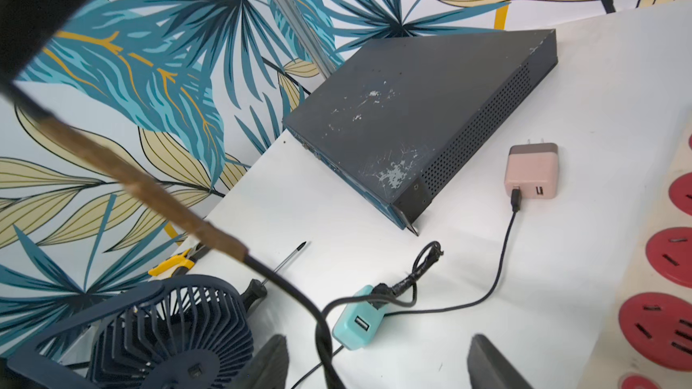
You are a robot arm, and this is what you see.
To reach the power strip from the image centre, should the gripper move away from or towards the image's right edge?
Towards.
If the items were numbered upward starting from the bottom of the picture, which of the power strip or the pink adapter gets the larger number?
The pink adapter.
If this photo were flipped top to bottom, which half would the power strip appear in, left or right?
Right.
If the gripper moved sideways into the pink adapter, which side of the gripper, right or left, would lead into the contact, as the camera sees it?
Right.
